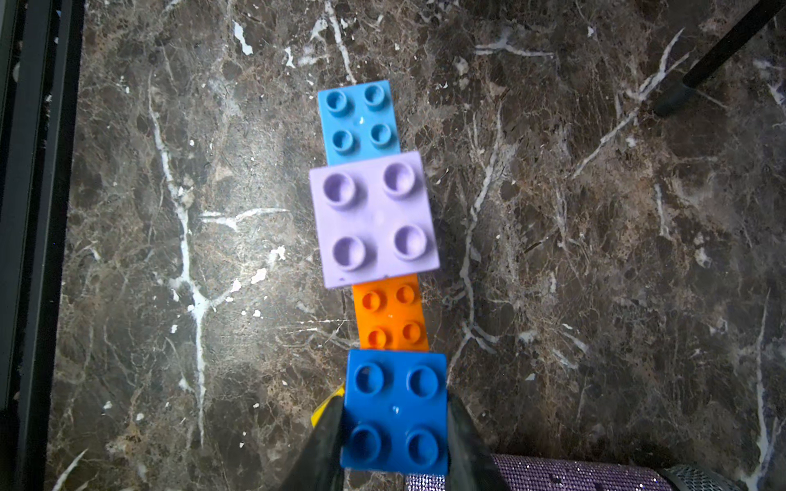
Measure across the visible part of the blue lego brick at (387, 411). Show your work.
True size ≈ 3.0 cm
Edge pixels: (344, 409), (446, 414)
Size in the image = sqrt((446 - 344)^2 + (414 - 409)^2) = 102 px
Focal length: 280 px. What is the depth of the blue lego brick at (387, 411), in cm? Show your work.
Depth = focal length * true size / size in the image = 280 * 3.0 / 102 = 8.2 cm
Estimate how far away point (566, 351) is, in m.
0.228
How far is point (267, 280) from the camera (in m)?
0.227
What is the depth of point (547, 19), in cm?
25.0
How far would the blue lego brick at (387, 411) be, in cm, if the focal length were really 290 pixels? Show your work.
Depth = focal length * true size / size in the image = 290 * 3.0 / 102 = 8.5 cm
